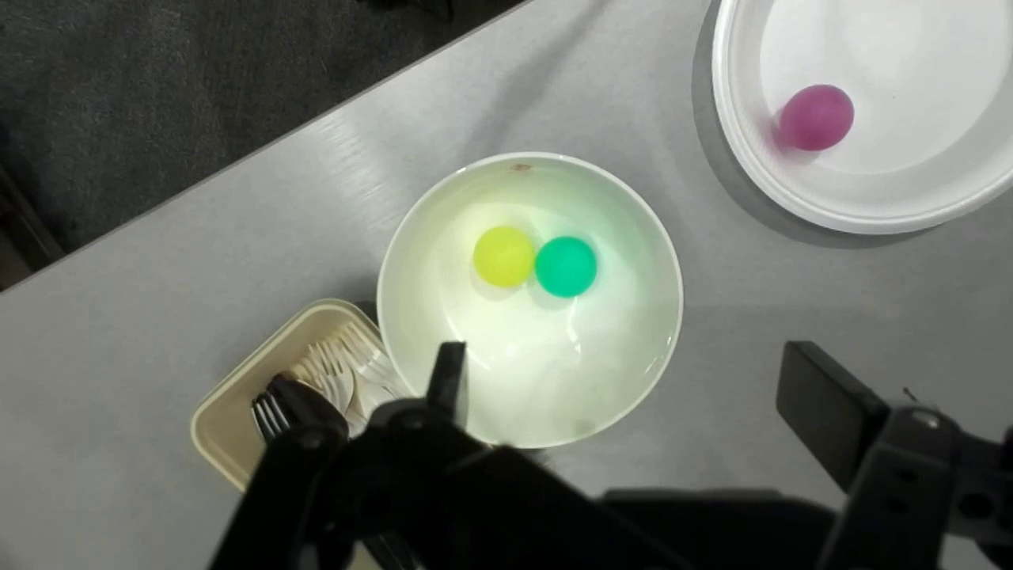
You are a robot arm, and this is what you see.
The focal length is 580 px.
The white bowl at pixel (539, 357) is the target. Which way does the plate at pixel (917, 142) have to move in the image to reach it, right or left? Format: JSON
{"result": "left"}

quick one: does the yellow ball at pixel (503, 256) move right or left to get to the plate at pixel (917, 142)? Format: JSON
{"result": "right"}

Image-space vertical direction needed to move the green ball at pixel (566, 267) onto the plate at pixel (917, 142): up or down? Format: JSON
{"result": "up"}

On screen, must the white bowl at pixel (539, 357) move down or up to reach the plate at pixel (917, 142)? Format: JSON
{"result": "up"}

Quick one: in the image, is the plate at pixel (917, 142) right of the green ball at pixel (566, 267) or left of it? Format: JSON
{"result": "right"}

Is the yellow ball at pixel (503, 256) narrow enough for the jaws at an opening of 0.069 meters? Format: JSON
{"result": true}

